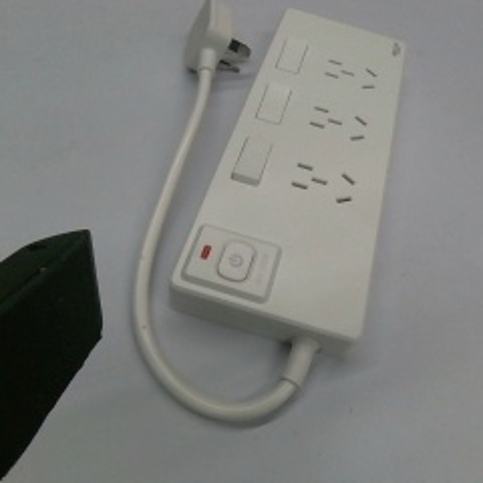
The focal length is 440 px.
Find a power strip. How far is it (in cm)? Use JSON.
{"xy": [270, 276], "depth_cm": 19.1}
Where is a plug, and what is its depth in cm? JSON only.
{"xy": [214, 51], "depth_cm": 26.1}
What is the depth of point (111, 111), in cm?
25.7
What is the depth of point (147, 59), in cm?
28.2
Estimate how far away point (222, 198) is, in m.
0.21
